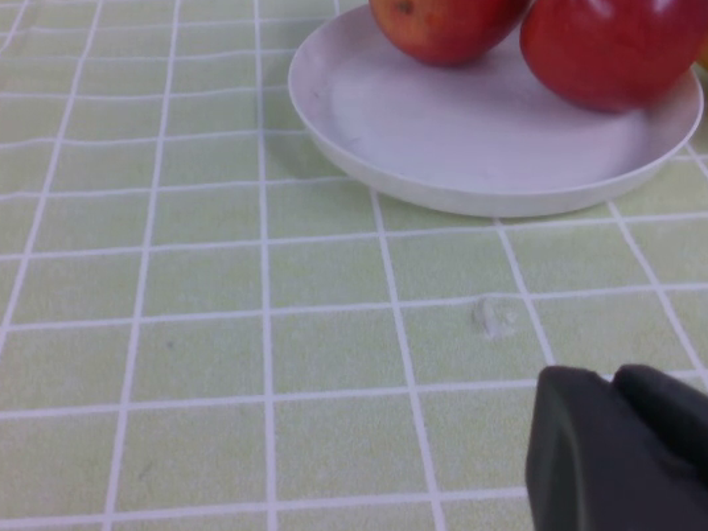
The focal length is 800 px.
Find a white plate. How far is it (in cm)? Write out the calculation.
Position in the image: (429, 127)
Opposite edges: (288, 91), (680, 149)
Apparent size = √((680 − 288)² + (149 − 91)²) = 396 px
Physical size ≈ 16.9 cm
Depth = focal length × physical size / apparent size = 800 × 16.9 / 396 = 34.1 cm
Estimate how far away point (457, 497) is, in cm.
23.6
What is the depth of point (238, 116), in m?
0.40
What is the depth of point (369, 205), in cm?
33.9
